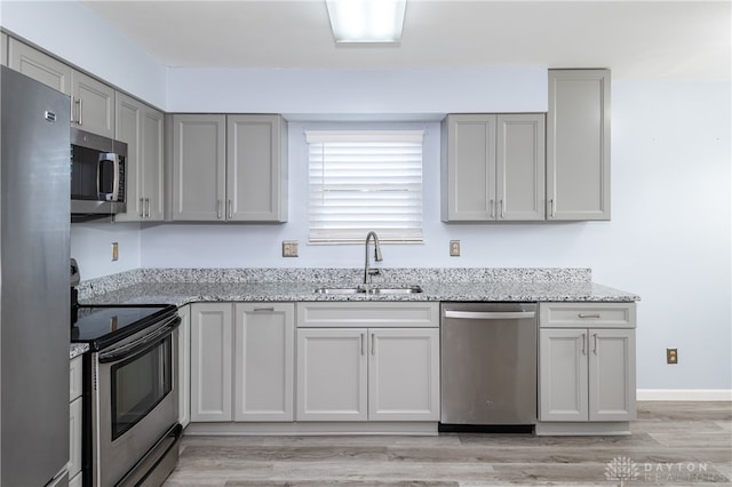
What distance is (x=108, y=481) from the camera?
6.65ft

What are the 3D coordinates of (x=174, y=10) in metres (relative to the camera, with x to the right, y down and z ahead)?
(-0.97, -1.18, 2.57)

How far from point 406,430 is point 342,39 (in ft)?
7.67

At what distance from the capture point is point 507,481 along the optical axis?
8.54 feet

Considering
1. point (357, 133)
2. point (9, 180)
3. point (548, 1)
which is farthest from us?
point (357, 133)

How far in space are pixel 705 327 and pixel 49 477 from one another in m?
4.15

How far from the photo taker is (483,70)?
11.3ft

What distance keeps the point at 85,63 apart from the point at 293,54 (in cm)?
120

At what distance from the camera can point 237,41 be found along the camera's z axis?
118 inches

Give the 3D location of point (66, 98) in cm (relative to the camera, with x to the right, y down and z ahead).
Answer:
(-97, -47, 165)

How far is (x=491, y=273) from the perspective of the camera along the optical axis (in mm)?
3719

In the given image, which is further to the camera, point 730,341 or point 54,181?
point 730,341

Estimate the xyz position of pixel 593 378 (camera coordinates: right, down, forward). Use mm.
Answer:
(1383, 826, 3100)

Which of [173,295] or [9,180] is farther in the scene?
[173,295]

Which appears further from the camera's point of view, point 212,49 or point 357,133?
point 357,133

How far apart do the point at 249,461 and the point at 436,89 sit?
260cm

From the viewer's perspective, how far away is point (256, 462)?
9.32 feet

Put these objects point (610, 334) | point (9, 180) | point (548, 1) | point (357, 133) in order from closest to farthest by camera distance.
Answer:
point (9, 180), point (548, 1), point (610, 334), point (357, 133)

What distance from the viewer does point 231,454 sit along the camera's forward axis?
2943 millimetres

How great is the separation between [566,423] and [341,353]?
1.46 m

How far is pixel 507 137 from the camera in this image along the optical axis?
344 centimetres

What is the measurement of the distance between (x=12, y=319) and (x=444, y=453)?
2.32 m

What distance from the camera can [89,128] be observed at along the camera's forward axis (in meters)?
2.53
